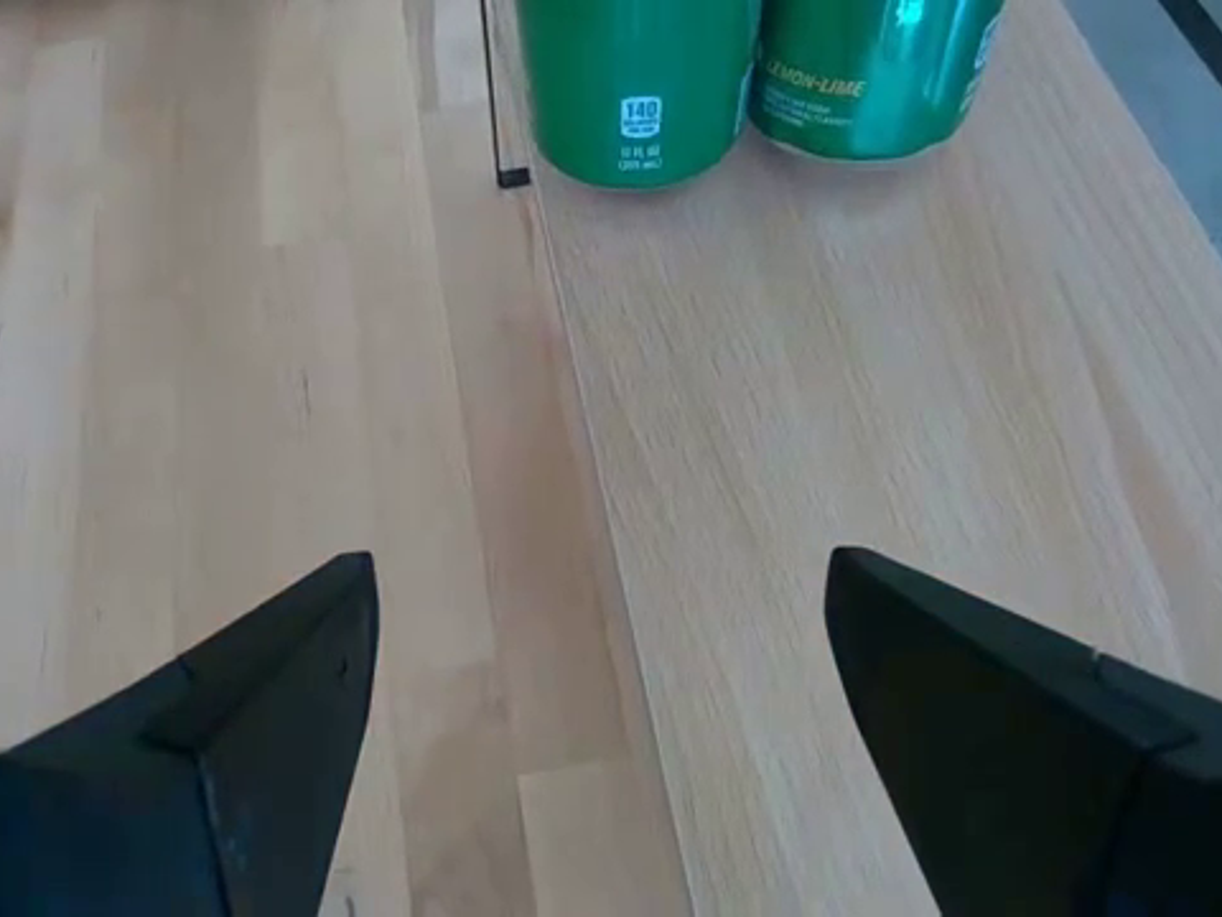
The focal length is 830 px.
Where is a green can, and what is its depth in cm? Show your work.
Position in the image: (869, 67)
Edge pixels: (757, 80), (978, 80)
Size in pixels = 978 - 757 = 221 px
Real size ≈ 6.2 cm
Depth = focal length * real size / size in pixels = 830 * 6.2 / 221 = 23.3 cm
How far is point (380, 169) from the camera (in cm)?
46.3
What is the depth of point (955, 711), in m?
0.078
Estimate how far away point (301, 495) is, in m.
0.384
